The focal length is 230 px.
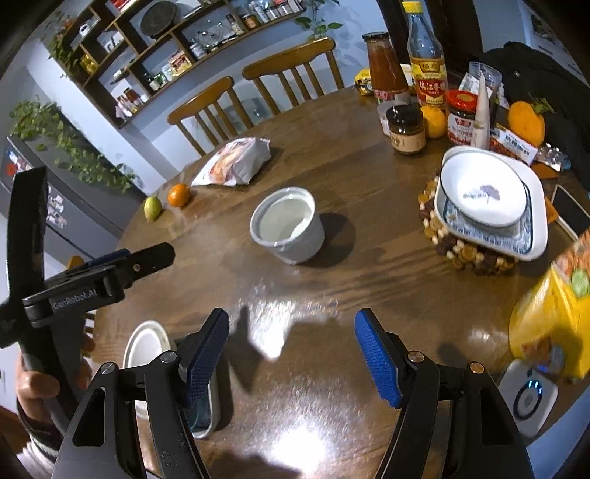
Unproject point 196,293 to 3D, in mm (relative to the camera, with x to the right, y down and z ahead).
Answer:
(-158, 68, 344)

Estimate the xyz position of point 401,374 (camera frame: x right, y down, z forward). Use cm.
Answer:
(3.9, 4.5, 6.8)

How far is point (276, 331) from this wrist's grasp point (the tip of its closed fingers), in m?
0.142

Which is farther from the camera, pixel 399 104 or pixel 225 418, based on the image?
pixel 399 104

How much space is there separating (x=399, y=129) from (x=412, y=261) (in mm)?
191

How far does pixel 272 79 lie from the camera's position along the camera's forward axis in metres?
1.053

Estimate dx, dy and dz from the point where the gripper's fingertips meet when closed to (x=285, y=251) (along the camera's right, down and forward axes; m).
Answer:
(-0.010, -0.038, 0.128)

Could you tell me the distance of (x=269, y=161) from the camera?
0.447 m

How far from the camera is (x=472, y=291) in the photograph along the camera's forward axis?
0.601 feet

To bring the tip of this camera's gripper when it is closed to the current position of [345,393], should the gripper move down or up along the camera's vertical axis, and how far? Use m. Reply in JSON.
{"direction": "down", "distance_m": 0.104}

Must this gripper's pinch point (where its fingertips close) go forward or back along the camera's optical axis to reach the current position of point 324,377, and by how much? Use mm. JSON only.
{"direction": "forward", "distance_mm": 80}

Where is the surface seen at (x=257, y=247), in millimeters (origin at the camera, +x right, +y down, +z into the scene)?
(-54, -7, 337)

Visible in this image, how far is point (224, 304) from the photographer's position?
0.309 metres

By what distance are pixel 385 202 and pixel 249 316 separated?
23.5 centimetres

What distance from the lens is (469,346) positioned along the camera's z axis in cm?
16.0

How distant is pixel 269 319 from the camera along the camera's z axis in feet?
0.884

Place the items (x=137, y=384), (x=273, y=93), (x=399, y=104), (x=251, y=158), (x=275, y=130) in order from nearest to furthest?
(x=137, y=384)
(x=399, y=104)
(x=251, y=158)
(x=275, y=130)
(x=273, y=93)

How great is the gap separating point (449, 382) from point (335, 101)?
24.04 inches

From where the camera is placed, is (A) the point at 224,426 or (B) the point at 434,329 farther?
(A) the point at 224,426

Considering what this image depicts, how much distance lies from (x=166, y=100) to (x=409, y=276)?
5.044 ft

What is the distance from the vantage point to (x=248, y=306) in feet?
0.956

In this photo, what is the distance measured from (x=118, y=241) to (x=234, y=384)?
1373mm

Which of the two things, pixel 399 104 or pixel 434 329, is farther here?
pixel 399 104

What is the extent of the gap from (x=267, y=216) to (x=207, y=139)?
1.332 metres

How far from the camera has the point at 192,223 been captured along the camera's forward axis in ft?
1.489

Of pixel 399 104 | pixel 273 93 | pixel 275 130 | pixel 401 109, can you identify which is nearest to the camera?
pixel 401 109

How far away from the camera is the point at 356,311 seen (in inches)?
9.11
